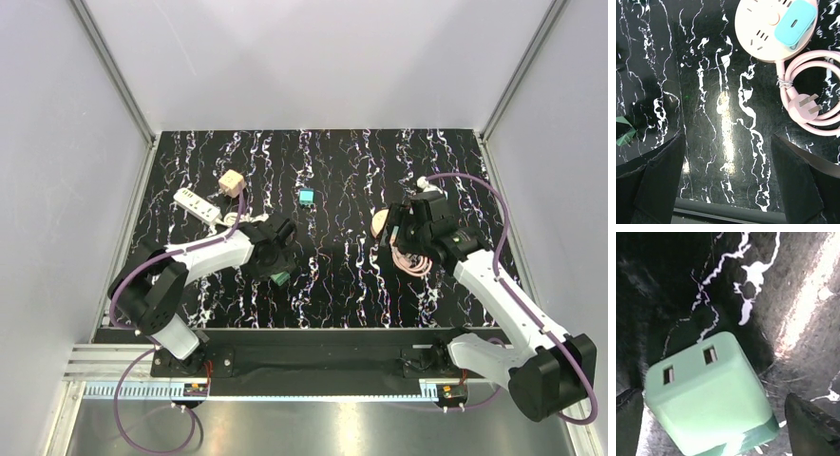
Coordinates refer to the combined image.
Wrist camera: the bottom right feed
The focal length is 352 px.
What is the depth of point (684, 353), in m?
0.14
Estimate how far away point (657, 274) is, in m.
0.13
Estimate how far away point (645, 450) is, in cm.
17.4
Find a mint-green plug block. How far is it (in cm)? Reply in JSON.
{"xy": [710, 399], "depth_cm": 12.8}
